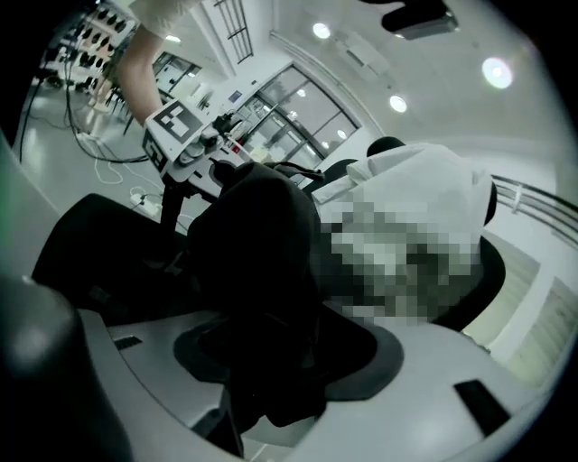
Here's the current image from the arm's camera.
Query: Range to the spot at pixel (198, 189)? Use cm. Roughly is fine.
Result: around 18 cm
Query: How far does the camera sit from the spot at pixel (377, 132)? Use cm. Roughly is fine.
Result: around 367 cm
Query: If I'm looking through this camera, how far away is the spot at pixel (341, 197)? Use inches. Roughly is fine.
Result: around 11 in
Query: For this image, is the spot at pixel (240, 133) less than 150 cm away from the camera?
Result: nope
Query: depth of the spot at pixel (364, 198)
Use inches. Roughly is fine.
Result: around 8 in
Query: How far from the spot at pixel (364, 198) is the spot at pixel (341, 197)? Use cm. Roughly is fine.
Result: around 8 cm
